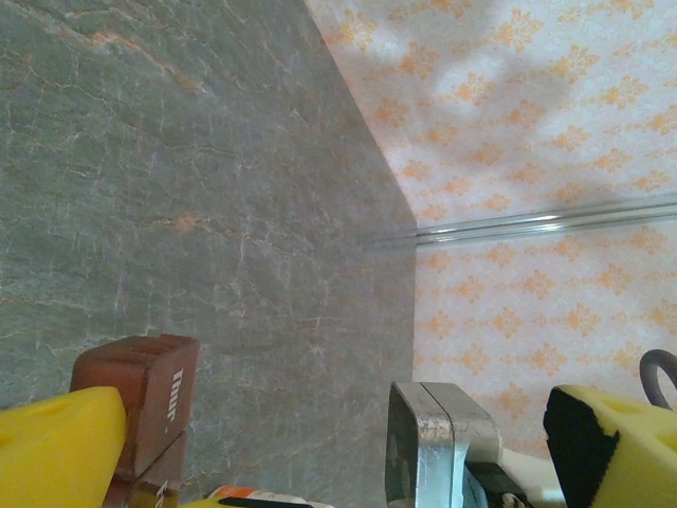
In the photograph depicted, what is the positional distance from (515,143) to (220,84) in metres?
0.52

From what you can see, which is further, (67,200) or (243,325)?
(243,325)

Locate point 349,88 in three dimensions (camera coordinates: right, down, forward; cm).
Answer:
(2.4, -24.3, 60.5)

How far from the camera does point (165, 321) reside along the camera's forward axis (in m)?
0.25

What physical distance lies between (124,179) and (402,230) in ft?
1.91

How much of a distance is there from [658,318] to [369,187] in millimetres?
520

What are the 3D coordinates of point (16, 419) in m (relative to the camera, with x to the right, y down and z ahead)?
(-0.055, 0.028, 0.071)

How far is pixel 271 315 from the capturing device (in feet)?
1.16

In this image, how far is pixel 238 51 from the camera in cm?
34.9

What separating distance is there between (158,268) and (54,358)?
76mm

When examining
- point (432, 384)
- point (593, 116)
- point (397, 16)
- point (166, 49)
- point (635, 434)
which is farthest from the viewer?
point (593, 116)

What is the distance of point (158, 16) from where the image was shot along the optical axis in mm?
272

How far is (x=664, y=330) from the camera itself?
2.166ft

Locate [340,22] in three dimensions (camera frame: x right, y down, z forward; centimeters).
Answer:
(0.8, -29.1, 51.9)

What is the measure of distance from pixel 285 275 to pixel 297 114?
0.17 meters

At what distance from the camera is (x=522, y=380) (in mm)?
718

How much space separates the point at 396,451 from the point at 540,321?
0.72 meters

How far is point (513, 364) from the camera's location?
0.74 meters

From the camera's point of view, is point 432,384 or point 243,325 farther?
point 243,325

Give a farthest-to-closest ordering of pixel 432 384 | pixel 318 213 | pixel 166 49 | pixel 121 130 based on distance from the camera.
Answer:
pixel 318 213
pixel 166 49
pixel 121 130
pixel 432 384

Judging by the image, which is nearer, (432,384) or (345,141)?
(432,384)

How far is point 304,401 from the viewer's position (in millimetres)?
388

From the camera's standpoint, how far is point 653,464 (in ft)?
0.21
